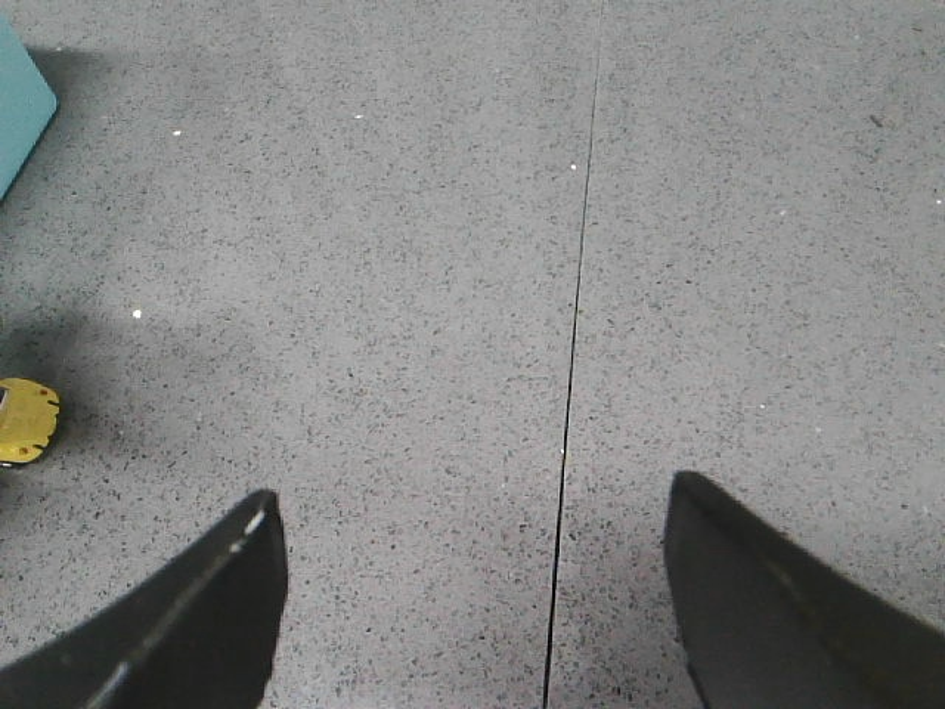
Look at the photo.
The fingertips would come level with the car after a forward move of 0.246 metres.
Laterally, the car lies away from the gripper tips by 0.234 metres to the left.
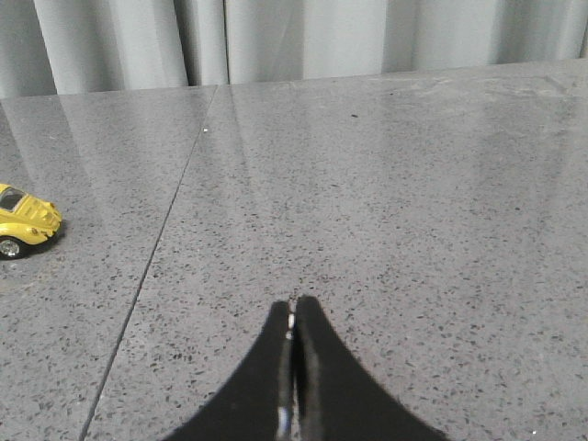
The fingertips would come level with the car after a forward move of 0.164 metres.
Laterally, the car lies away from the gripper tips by 0.167 metres to the left.
